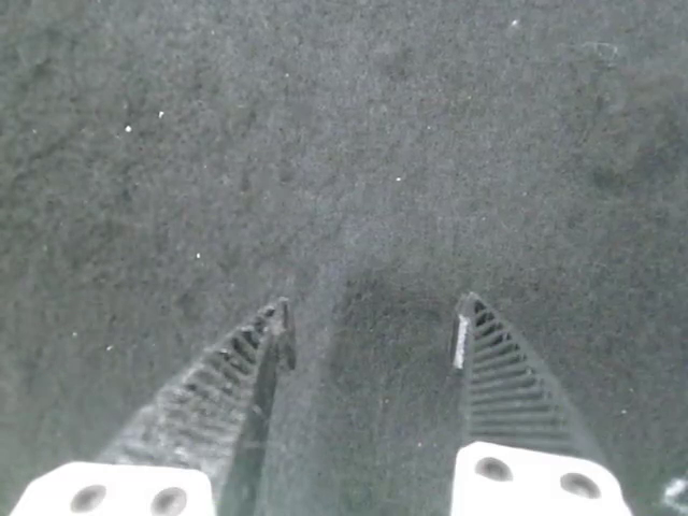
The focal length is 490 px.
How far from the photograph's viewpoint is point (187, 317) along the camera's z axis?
14.9 centimetres

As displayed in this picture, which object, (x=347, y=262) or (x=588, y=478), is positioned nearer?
(x=588, y=478)

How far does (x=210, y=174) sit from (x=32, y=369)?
0.082 meters

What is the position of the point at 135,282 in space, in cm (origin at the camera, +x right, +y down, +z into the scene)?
(-6.2, 1.0, 15.0)

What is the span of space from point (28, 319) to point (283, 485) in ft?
0.307

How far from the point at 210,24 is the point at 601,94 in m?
0.119

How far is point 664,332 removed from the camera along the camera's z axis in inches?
5.53

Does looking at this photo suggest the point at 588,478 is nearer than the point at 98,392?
Yes

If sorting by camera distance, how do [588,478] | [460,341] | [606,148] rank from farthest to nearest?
[606,148], [460,341], [588,478]

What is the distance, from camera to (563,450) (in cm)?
8.4

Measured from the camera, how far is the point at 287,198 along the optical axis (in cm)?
14.8

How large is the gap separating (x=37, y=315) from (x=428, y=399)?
0.122 m

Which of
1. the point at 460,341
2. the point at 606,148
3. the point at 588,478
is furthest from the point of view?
the point at 606,148

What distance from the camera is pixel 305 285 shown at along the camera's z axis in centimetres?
14.7

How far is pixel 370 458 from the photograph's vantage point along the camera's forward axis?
0.145m

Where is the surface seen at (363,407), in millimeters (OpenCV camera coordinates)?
(8, 47, 145)

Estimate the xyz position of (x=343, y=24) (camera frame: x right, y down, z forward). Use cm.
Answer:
(0.2, -6.9, 14.8)

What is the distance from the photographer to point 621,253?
0.142 m

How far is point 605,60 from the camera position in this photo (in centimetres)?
14.4

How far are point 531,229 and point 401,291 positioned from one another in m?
0.042

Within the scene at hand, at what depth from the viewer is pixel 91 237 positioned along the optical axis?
0.496ft

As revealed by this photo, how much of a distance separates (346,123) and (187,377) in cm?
8.8

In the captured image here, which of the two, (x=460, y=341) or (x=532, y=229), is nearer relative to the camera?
(x=460, y=341)
